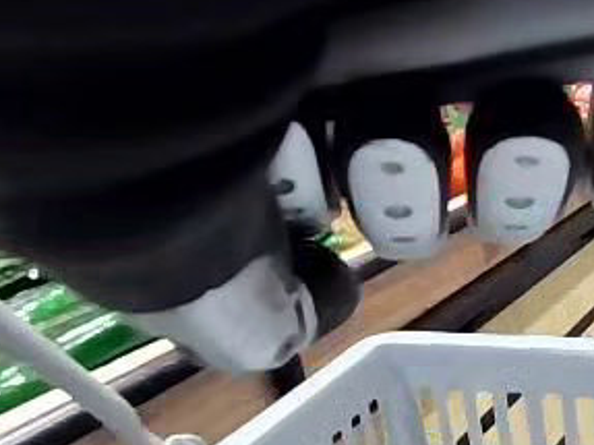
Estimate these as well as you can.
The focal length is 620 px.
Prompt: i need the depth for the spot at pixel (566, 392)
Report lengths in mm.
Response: Somewhere near 251 millimeters.

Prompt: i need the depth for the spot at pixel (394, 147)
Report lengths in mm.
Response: Somewhere near 82 millimeters.

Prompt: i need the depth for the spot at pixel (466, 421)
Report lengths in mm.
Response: Somewhere near 289 millimeters.

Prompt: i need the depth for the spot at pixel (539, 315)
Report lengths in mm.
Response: Somewhere near 737 millimeters.

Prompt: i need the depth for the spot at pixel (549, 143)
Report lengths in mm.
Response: Somewhere near 78 millimeters.

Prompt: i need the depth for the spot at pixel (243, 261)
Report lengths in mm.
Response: Somewhere near 87 millimeters.

